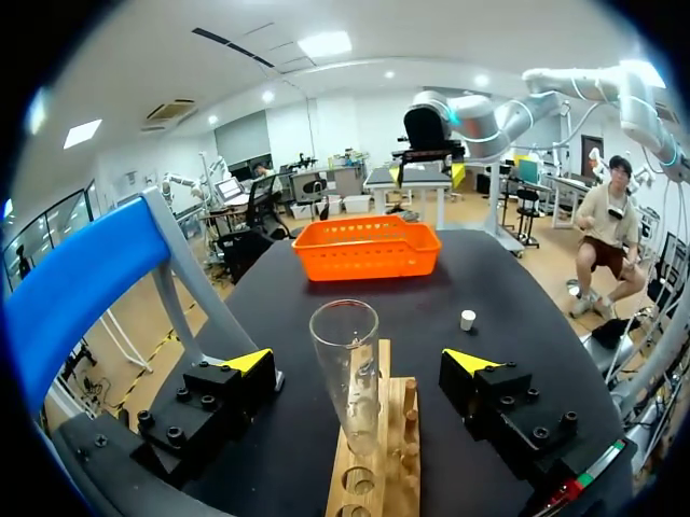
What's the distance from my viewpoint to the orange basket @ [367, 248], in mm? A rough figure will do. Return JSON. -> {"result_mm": 421}
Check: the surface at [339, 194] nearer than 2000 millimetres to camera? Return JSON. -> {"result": false}
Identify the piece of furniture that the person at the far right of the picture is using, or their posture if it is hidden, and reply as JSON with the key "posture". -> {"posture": "sitting"}
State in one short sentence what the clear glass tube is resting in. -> The clear glass tube is resting in a wooden rack.
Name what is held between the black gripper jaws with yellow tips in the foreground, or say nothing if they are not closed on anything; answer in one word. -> Nothing
